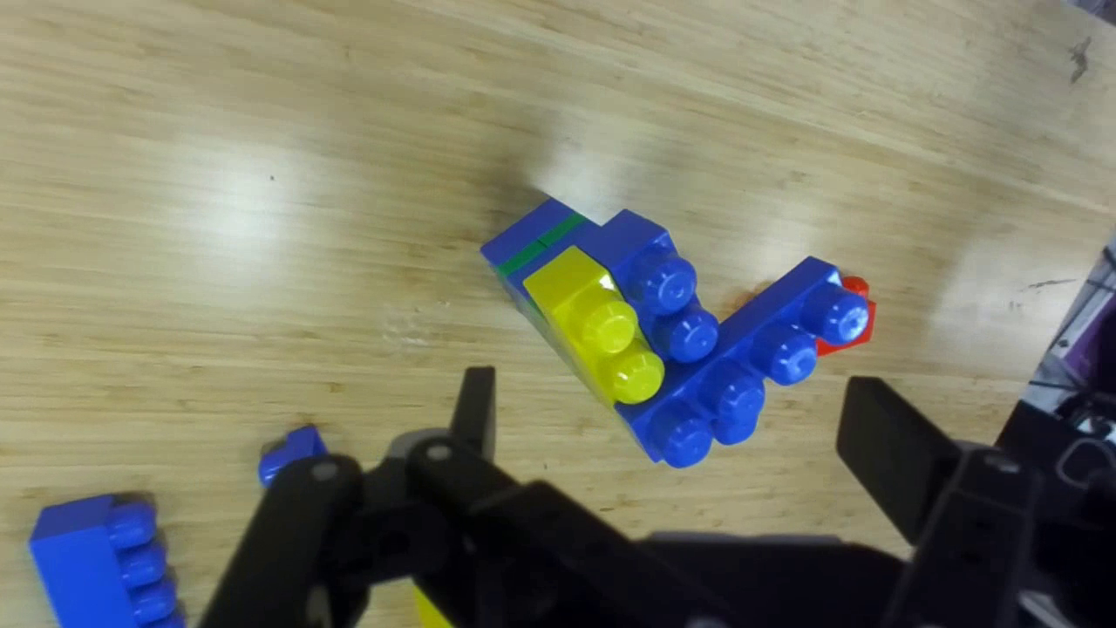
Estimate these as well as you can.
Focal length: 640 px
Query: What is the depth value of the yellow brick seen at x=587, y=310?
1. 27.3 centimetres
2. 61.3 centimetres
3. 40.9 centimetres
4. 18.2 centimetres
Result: 1
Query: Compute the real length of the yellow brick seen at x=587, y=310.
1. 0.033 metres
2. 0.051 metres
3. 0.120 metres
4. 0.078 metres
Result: 4
